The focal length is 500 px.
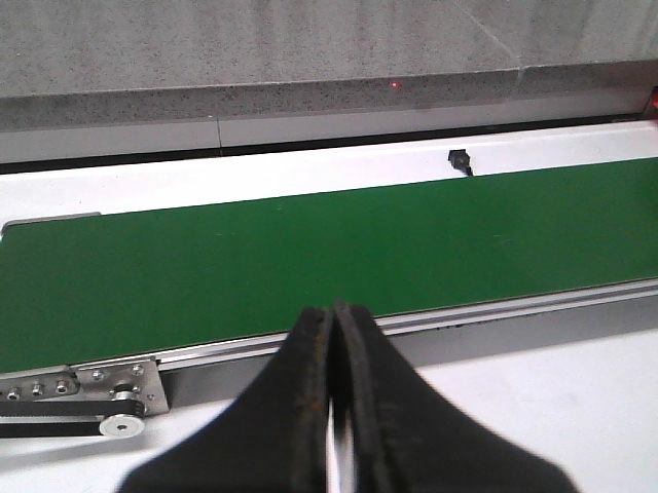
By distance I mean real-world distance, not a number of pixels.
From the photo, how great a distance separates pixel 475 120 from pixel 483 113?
1.4 cm

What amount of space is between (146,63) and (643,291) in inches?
21.92

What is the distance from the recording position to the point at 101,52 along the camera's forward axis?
61.6 cm

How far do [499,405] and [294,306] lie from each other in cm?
17.5

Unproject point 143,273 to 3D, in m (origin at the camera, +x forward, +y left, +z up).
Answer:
(0.387, 0.143, -0.038)

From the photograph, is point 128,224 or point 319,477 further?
point 128,224

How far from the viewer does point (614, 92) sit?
68.1cm

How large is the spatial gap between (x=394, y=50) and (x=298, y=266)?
372mm

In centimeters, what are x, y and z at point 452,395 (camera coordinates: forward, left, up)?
(39.3, -9.5, -13.4)

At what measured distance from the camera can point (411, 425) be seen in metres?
0.069

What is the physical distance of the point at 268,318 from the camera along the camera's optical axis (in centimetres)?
35.8

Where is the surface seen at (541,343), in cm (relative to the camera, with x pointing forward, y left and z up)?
(43.1, -17.9, -10.2)

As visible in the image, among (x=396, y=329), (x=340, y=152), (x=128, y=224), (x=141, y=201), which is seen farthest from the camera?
(x=340, y=152)

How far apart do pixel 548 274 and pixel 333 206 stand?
0.604 ft

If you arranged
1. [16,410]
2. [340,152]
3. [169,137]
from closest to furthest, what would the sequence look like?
[16,410] < [169,137] < [340,152]

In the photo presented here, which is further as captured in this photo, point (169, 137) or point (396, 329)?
point (169, 137)

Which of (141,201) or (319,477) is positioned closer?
(319,477)

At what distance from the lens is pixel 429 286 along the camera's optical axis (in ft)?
1.257

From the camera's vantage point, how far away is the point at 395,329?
371mm

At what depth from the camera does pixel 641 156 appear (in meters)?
0.653

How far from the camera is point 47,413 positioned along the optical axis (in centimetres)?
31.4

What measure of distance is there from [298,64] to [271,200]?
9.08 inches

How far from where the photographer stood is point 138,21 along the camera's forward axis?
701 mm
